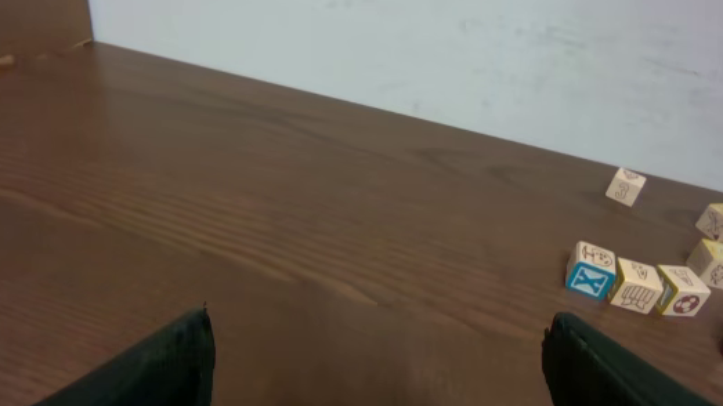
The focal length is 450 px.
How broad is the blue-lettered block at (590, 264)?
3.5 centimetres.
Give me the range from the camera to the blue-lettered block at (590, 264).
35.7 centimetres.
